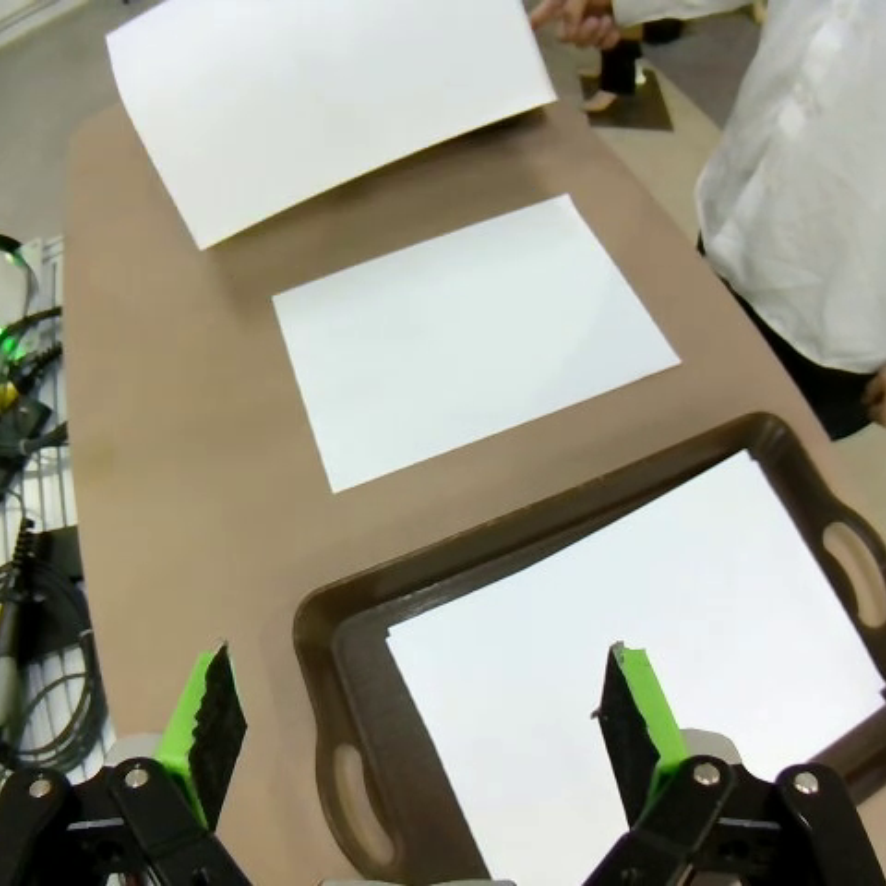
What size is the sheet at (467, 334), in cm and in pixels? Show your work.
Physical size ~ 29.5 cm
Edges: (303, 395), (623, 277)
Size in pixels = sqrt((623 - 303)**2 + (395 - 277)**2) = 341 px
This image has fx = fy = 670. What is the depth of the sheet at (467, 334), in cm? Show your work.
Distance from the camera = focal length * physical size / size in pixels = 670 * 29.5 / 341 = 58.0 cm
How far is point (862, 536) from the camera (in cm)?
39.9
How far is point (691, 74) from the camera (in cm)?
201.8
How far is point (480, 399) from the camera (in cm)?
51.7
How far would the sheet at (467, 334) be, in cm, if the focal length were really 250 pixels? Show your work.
Distance from the camera = focal length * physical size / size in pixels = 250 * 29.5 / 341 = 21.6 cm
